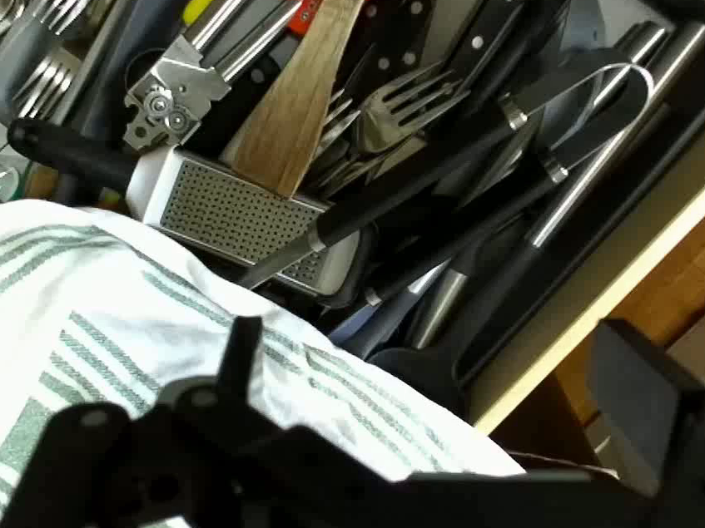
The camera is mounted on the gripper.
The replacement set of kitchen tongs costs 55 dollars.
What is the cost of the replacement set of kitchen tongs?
The replacement set of kitchen tongs costs 55 dollars.

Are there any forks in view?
Yes, there are forks among the utensils.

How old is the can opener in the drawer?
The photo cannot show that.

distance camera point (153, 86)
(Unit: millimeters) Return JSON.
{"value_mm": 414}

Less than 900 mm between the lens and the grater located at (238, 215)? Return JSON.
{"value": true}

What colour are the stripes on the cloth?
The stripes on the cloth are green.

